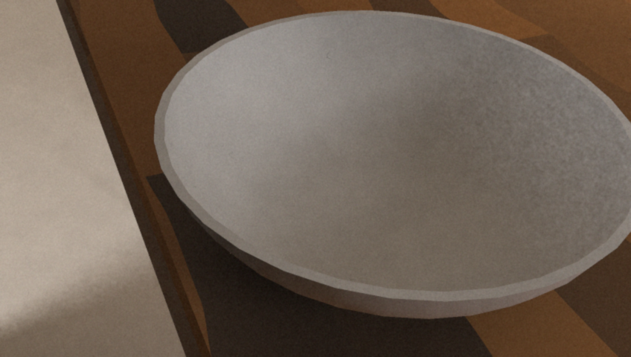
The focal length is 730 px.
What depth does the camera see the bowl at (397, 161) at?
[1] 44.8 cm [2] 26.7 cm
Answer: 2
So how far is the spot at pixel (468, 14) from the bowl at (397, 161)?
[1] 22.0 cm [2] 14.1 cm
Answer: 2
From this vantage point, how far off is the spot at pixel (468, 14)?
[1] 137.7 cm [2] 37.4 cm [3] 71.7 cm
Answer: 2
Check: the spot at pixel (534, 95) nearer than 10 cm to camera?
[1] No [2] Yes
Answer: 1
